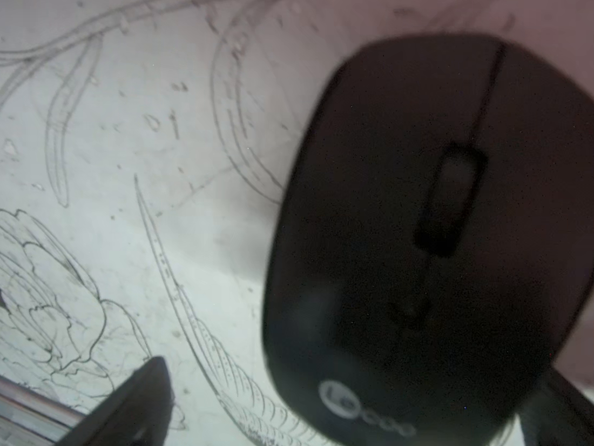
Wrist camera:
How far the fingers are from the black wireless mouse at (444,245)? 0.053 m.
